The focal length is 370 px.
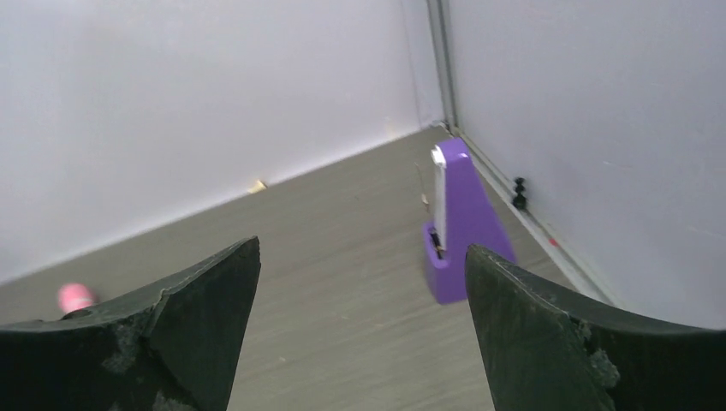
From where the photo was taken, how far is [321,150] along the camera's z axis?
2.624 ft

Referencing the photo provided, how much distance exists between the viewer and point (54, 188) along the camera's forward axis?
726 mm

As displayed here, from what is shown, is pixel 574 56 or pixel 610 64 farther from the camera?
pixel 574 56

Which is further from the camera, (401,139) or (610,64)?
(401,139)

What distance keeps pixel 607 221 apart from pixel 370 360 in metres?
0.317

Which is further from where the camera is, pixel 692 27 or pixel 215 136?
pixel 215 136

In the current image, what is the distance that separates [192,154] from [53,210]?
0.311 m

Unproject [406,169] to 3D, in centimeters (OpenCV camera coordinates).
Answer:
(7.8, -7.0, 70.4)

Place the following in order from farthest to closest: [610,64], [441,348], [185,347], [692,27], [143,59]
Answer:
1. [143,59]
2. [441,348]
3. [610,64]
4. [692,27]
5. [185,347]

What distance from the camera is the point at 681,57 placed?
0.268 metres

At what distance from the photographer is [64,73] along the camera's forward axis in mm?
616

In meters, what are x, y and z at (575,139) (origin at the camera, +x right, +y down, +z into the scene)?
(0.240, -0.077, 0.419)

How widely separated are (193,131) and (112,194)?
22.8 cm

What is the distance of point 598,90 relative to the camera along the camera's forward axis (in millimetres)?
360

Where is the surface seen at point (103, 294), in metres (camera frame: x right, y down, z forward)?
(-0.482, 0.162, 0.674)

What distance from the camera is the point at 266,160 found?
78.6 cm

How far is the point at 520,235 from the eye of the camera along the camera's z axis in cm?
52.2

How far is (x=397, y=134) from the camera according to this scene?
81.6 centimetres

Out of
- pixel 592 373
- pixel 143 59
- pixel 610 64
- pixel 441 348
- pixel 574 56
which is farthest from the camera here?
pixel 143 59

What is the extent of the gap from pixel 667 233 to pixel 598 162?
0.097m

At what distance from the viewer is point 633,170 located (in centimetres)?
34.9

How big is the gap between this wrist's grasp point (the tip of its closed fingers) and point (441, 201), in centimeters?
26.5

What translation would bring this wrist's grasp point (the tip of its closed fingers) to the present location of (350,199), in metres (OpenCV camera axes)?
(-0.024, -0.029, 0.536)

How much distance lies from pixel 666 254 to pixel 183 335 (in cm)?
41.3

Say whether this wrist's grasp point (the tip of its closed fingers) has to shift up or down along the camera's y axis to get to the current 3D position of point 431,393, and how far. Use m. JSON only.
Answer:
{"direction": "down", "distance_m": 0.185}

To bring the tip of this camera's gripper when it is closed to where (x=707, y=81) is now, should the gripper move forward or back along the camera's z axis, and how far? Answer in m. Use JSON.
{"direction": "forward", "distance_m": 0.108}

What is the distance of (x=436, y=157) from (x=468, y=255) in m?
0.245
